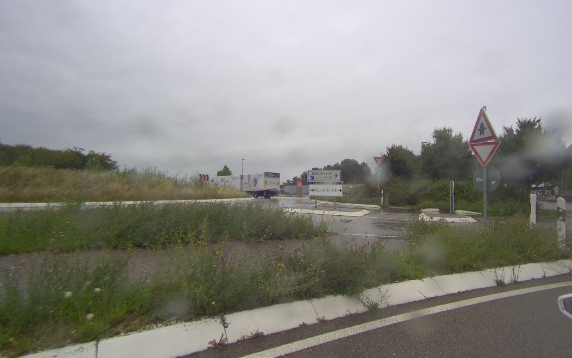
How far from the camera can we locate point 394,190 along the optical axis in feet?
88.6

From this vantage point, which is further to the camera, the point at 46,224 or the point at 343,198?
the point at 343,198

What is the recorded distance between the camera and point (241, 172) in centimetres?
4843

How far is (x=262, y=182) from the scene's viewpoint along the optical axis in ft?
135

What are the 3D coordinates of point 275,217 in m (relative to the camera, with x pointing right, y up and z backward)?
(-0.31, -0.84, -7.07)

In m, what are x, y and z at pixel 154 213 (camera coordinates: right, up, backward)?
(-2.99, -0.70, -6.56)

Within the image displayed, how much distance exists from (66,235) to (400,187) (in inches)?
1056

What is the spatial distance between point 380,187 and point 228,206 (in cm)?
2254

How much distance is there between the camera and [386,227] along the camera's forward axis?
9538 mm

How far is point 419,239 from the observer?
20.7ft

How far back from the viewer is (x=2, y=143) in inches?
1118

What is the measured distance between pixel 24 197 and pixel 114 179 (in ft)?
23.7

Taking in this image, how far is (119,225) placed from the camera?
18.7ft

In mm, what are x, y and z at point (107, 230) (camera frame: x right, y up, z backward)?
(-3510, -912, -5694)

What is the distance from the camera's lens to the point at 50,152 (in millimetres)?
27847

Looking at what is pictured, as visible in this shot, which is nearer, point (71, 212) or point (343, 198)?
point (71, 212)

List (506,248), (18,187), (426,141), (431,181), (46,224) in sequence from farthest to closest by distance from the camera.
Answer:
(426,141), (431,181), (18,187), (46,224), (506,248)

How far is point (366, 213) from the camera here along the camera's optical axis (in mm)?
14483

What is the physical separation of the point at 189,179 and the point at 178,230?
19260 millimetres

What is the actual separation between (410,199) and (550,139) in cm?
1013

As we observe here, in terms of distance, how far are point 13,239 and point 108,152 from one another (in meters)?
34.4

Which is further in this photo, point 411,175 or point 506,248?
point 411,175

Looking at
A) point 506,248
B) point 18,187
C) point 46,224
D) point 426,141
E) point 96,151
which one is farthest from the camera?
point 96,151
